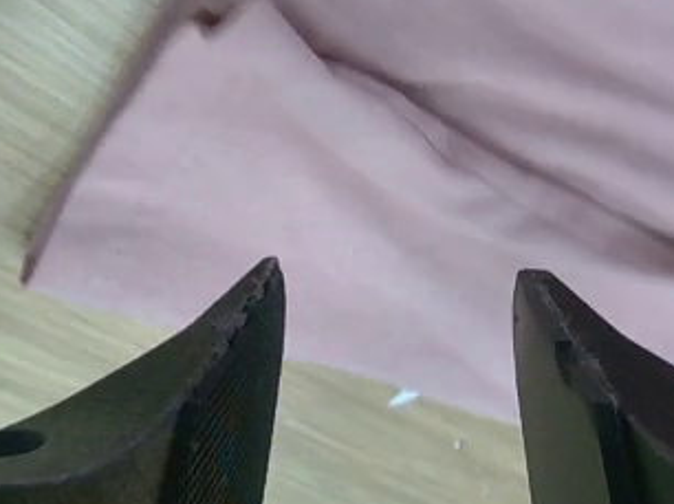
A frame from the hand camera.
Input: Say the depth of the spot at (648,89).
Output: about 10.8 inches
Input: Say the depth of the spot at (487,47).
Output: about 9.8 inches
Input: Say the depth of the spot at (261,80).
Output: about 9.1 inches
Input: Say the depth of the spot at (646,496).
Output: about 2.8 inches
